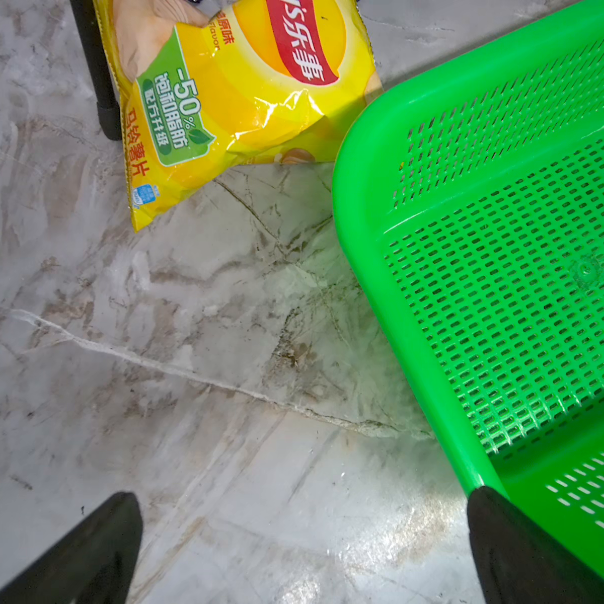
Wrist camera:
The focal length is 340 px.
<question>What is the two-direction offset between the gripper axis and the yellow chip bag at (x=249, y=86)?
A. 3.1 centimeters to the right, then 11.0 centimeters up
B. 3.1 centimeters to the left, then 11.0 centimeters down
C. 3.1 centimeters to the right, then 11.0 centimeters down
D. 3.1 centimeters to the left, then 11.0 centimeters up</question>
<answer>D</answer>
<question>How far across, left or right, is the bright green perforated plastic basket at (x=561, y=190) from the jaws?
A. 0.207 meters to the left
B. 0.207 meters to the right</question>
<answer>B</answer>
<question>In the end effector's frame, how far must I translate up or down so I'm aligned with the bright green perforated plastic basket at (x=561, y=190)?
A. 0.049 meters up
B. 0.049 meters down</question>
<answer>A</answer>
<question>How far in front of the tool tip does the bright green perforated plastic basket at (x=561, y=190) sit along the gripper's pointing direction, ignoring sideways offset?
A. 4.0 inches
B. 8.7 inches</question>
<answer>B</answer>
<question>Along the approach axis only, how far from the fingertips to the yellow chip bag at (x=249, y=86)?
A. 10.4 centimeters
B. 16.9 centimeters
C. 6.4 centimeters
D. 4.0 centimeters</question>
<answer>B</answer>
